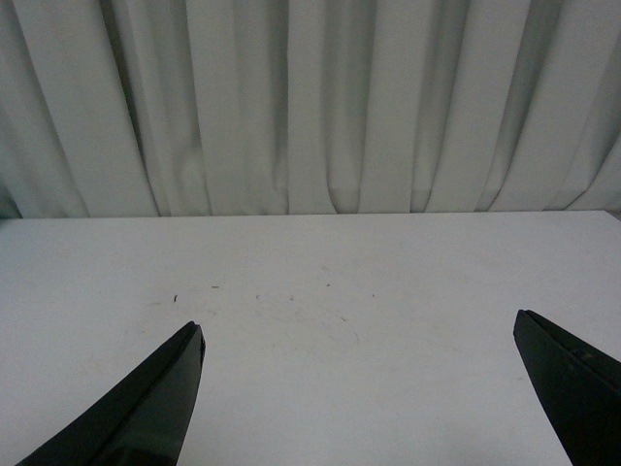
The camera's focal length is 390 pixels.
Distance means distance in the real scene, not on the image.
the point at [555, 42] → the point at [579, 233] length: 33.7 cm
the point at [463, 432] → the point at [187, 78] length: 56.5 cm
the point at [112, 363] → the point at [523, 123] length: 66.1 cm
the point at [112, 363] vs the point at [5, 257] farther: the point at [5, 257]
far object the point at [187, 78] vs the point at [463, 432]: the point at [187, 78]
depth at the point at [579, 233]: 68.3 cm
